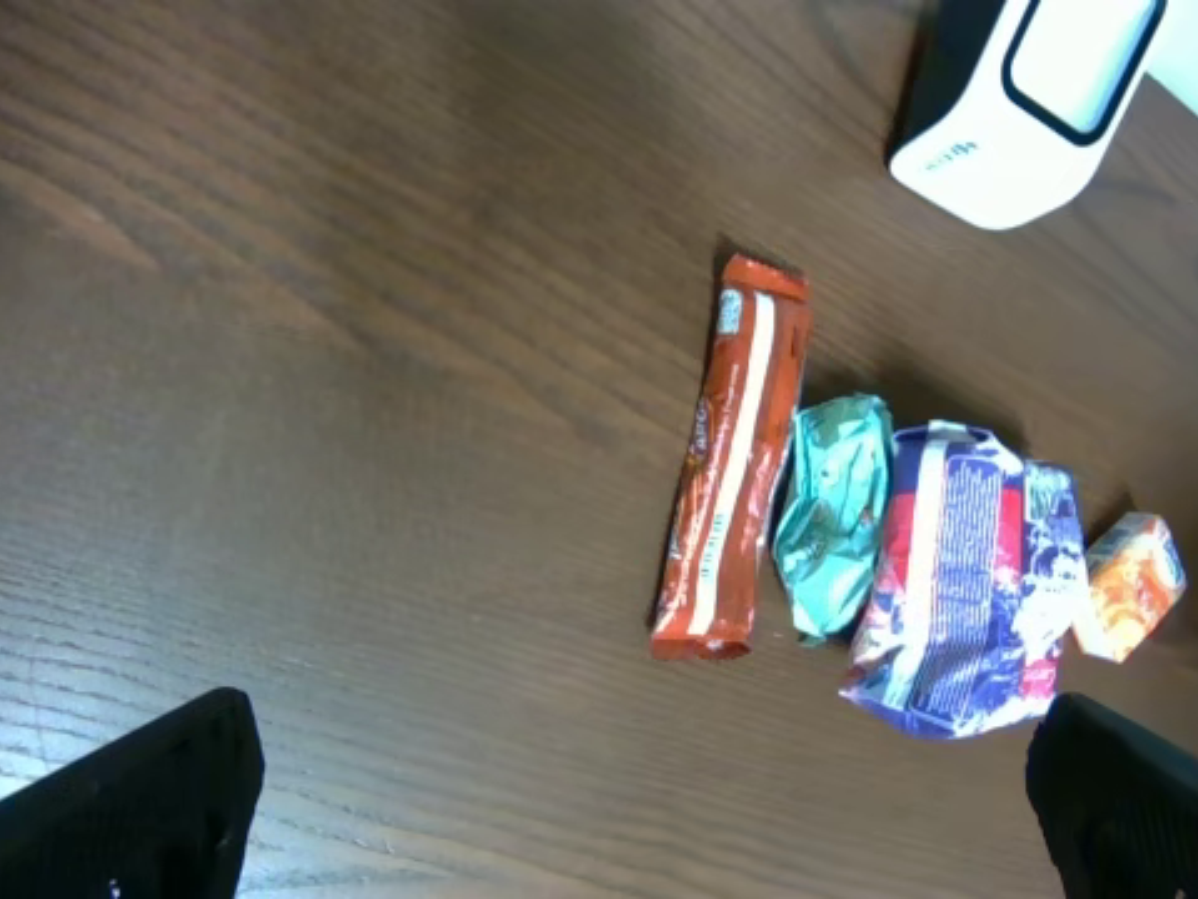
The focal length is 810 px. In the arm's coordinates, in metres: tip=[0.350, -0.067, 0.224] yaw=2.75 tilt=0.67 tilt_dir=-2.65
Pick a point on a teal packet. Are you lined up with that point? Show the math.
Teal packet: at (829, 523)
Going straight down, the gripper lands at: (358, 563)
Gap right in the image ≈ 0.197 m
Gap up in the image ≈ 0.015 m
Image right, in the arm's axes = (cos(yaw), sin(yaw)) = (cos(2.75), sin(2.75)) = (-0.924, 0.382)
Image up, in the arm's axes = (-sin(yaw), cos(yaw)) = (-0.382, -0.924)
Move = gap right × image right + gap up × image up = 0.197 × (-0.924, 0.382) + 0.015 × (-0.382, -0.924) = (-0.188, 0.061) m
Goal = tip + move = (0.350, -0.067) + (-0.188, 0.061) = (0.162, -0.006) m
Distance to move = √((-0.188)² + 0.061²) = 0.198 m
Lined up (within 0.02 m)? 0.198 ≥ 0.02, so no
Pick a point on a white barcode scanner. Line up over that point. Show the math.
White barcode scanner: at (1029, 73)
Going straight down, the gripper lands at: (358, 563)
Gap right in the image ≈ 0.267 m
Gap up in the image ≈ 0.214 m
Image right, in the arm's axes = (cos(yaw), sin(yaw)) = (cos(2.75), sin(2.75)) = (-0.924, 0.382)
Image up, in the arm's axes = (-sin(yaw), cos(yaw)) = (-0.382, -0.924)
Move = gap right × image right + gap up × image up = 0.267 × (-0.924, 0.382) + 0.214 × (-0.382, -0.924) = (-0.328, -0.096) m
Goal = tip + move = (0.350, -0.067) + (-0.328, -0.096) = (0.022, -0.163) m
Distance to move = √((-0.328)² + (-0.096)²) = 0.342 m
Lined up already (within 0.02 m)? 0.342 ≥ 0.02, so no
